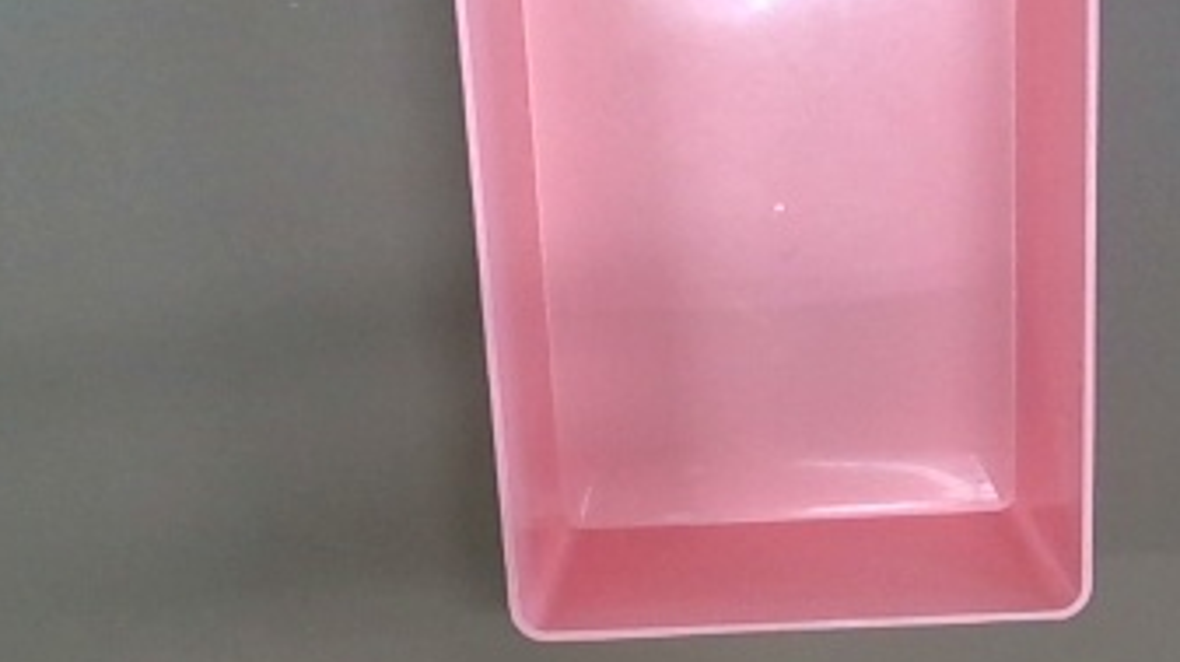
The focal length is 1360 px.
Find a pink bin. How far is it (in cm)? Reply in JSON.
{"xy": [779, 57], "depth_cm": 60.7}
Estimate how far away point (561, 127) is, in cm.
61.8
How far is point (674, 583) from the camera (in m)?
0.604
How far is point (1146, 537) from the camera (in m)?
0.655
